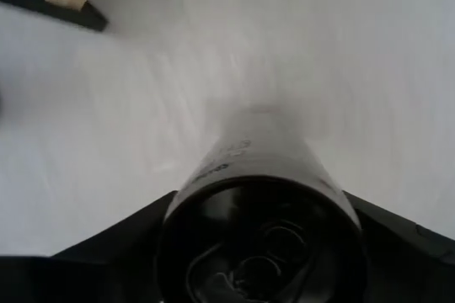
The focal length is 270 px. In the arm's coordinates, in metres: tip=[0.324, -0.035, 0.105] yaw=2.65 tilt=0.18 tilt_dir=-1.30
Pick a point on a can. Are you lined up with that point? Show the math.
Can: at (261, 243)
Where the gripper would land: (254, 201)
Offset right in the image ~ 0.003 m
Offset up in the image ~ 0.004 m
Image right, in the arm's axes = (cos(yaw), sin(yaw)) = (cos(2.65), sin(2.65)) = (-0.882, 0.472)
Image up, in the arm's axes = (-sin(yaw), cos(yaw)) = (-0.472, -0.882)
Move = offset right * image right + offset up * image up = 0.003 * (-0.882, 0.472) + 0.004 * (-0.472, -0.882) = (-0.005, -0.002) m
Goal = tip + move = (0.324, -0.035) + (-0.005, -0.002) = (0.319, -0.037) m
Length of the move = sqrt((-0.005)**2 + (-0.002)**2) = 0.005 m
Lined up (within 0.02 m)? 0.005 < 0.02, so yes
